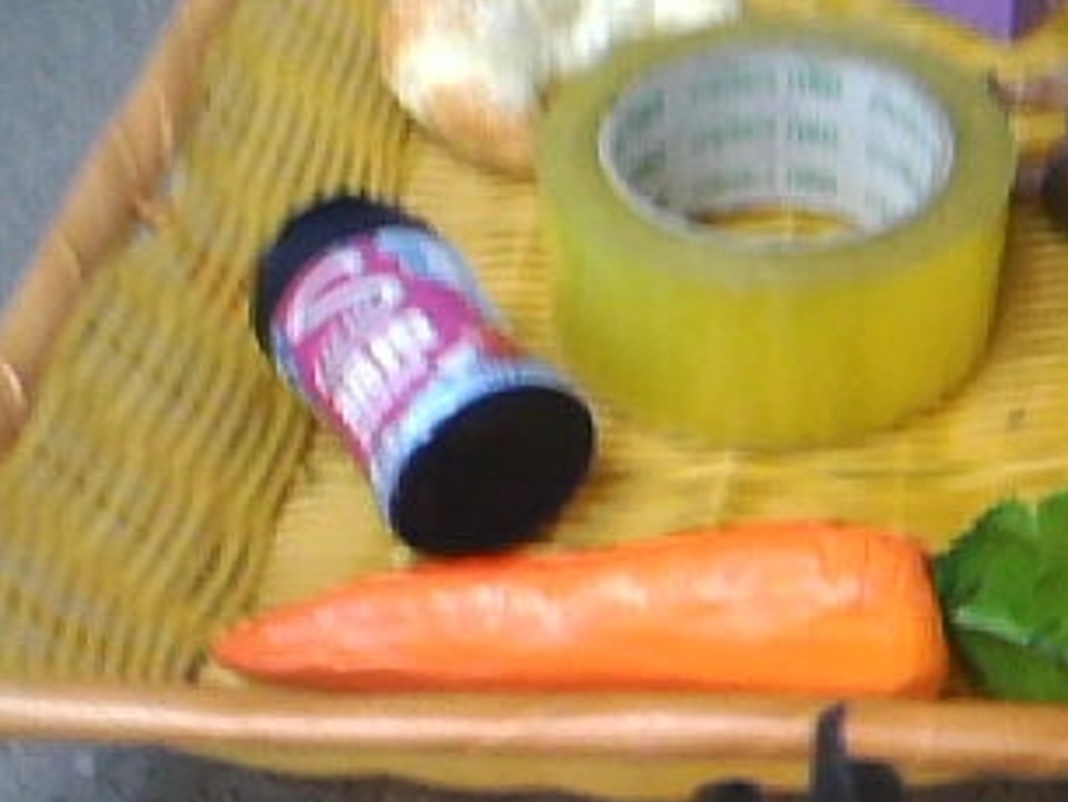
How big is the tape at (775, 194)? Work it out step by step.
Real size ≈ 9.9 cm
Edge pixels: (551, 232), (1003, 232)
Apparent size = 1003 − 551 = 452 px
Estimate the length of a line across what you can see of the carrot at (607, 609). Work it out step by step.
Real size ≈ 12.9 cm
Edge pixels: (271, 609), (940, 609)
Apparent size = 940 − 271 = 669 px
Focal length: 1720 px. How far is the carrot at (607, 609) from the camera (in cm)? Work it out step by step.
Distance = focal length × real size ÷ apparent size = 1720 × 12.9 ÷ 669 = 33.2 cm
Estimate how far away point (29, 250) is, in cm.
46.4
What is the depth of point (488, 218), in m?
0.453
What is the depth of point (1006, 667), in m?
0.317
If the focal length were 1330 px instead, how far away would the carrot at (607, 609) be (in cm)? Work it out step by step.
Distance = focal length × real size ÷ apparent size = 1330 × 12.9 ÷ 669 = 25.6 cm
